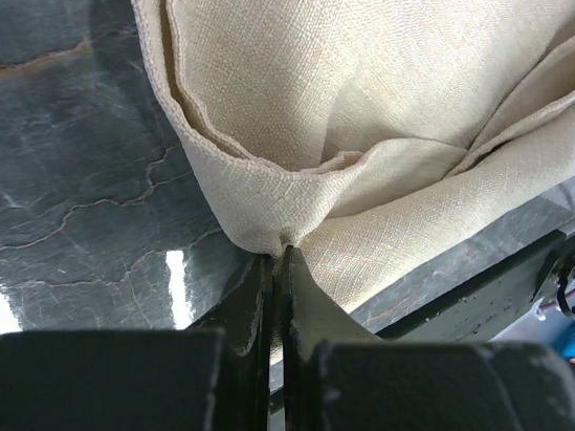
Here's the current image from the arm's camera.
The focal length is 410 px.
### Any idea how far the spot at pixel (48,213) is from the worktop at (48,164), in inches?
0.5

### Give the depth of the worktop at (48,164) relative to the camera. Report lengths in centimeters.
9.7

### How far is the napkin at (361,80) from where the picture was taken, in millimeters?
137

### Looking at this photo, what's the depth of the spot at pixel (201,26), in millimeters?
99

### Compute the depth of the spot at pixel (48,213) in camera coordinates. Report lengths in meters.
0.103

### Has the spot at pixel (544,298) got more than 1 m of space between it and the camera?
no

